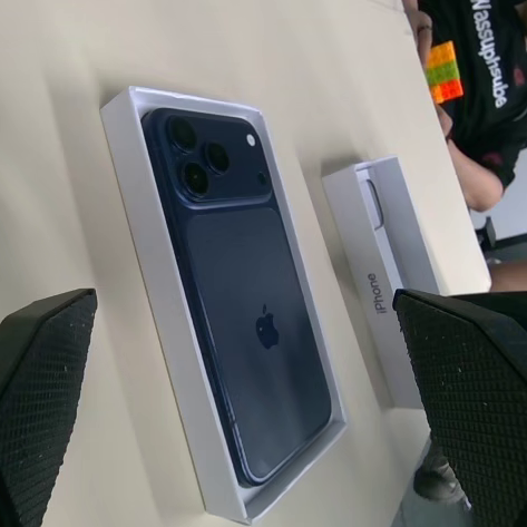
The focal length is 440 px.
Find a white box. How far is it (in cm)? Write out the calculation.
Position in the image: (140, 202)
Edges: (176, 93), (284, 494)
Apparent span = sqrt((284 - 176)^2 + (494 - 93)^2) = 415 px
Physical span: about 17.2 cm
Distance from the camera = focal length * physical span / apparent span = 440 * 17.2 / 415 = 18.2 cm
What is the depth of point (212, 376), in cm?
16.8
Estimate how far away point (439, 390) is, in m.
0.08
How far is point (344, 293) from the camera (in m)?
0.29
